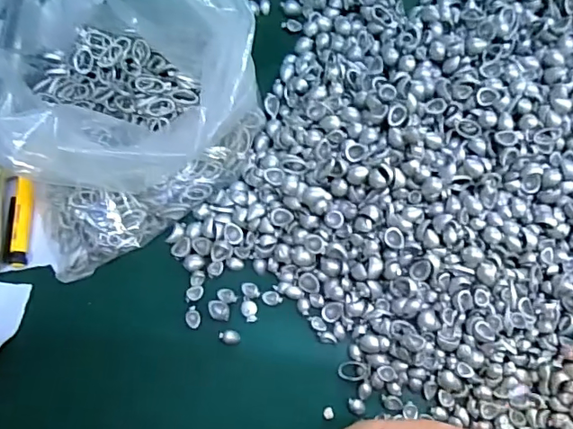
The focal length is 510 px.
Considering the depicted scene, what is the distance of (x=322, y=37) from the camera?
322mm

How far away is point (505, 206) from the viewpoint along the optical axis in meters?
0.270

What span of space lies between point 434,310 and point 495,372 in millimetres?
43

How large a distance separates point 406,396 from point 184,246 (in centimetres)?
14.5

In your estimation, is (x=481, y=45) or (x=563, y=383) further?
(x=481, y=45)

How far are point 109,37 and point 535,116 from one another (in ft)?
0.801

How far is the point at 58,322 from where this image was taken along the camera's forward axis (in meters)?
0.285

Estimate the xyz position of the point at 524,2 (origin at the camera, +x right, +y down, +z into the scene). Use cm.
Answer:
(14.7, -12.9, 31.3)

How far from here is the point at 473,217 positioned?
0.881ft

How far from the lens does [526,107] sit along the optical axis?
0.927 feet

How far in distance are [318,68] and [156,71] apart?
94mm

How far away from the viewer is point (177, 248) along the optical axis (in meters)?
0.288

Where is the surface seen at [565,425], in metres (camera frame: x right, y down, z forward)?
(0.140, 0.106, 0.238)

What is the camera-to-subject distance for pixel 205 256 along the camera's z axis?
286 millimetres

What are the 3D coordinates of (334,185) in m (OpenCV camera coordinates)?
(0.027, -0.015, 0.279)

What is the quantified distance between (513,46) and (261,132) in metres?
0.159

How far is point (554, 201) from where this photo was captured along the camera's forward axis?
0.894ft

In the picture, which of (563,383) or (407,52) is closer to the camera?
(563,383)

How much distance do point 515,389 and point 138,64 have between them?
271 millimetres

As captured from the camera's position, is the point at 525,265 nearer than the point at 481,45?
Yes

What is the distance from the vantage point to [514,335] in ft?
0.834
